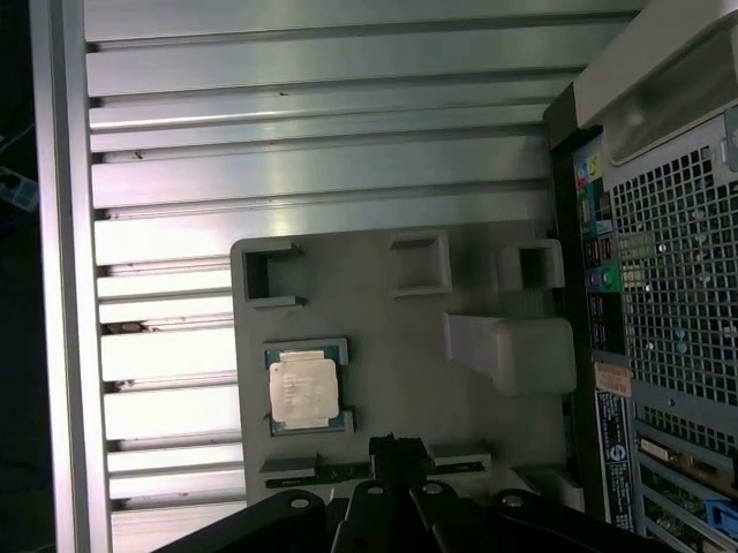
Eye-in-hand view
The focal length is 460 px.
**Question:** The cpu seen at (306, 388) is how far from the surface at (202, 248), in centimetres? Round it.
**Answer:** 12cm

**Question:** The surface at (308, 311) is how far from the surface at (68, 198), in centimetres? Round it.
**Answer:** 19cm

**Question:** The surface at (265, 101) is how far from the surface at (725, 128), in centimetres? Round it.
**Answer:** 26cm

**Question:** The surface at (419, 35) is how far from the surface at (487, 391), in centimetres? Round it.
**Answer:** 25cm

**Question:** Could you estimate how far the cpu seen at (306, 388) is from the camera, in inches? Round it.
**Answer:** 11in

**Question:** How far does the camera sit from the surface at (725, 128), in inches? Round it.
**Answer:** 7in

